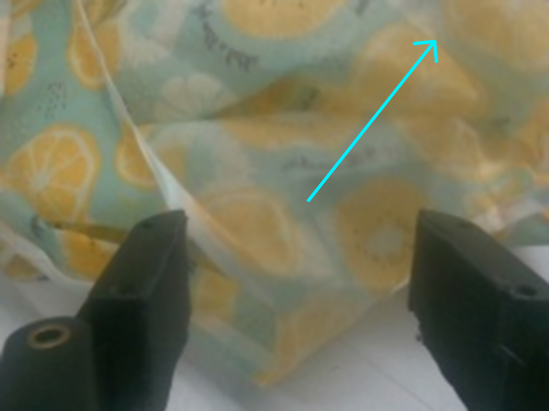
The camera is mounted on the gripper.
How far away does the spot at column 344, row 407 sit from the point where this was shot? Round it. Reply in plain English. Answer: The distance from the camera to the spot at column 344, row 407 comes out to 7 inches.
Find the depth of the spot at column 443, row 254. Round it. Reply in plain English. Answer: The picture puts the spot at column 443, row 254 at a depth of 3 inches.
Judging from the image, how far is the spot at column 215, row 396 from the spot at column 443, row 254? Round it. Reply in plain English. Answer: The real-world distance between the spot at column 215, row 396 and the spot at column 443, row 254 is approximately 5 inches.
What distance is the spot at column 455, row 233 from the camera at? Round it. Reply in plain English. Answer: The z-distance from the camera to the spot at column 455, row 233 is 4 inches.
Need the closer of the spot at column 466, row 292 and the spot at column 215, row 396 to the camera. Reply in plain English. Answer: Between the spot at column 466, row 292 and the spot at column 215, row 396, the lens is nearest to the spot at column 466, row 292.
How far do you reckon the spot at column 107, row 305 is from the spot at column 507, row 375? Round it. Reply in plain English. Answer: Between the spot at column 107, row 305 and the spot at column 507, row 375, the distance is 2 inches.
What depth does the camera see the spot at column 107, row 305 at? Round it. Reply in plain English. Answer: In camera coordinates, the spot at column 107, row 305 has a depth of 3 inches.
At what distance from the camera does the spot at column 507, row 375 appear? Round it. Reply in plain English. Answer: Looking through the camera, the spot at column 507, row 375 is about 3 inches away.
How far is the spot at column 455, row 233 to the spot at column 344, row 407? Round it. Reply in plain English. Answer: As the crow flies, the spot at column 455, row 233 to the spot at column 344, row 407 is 5 inches.
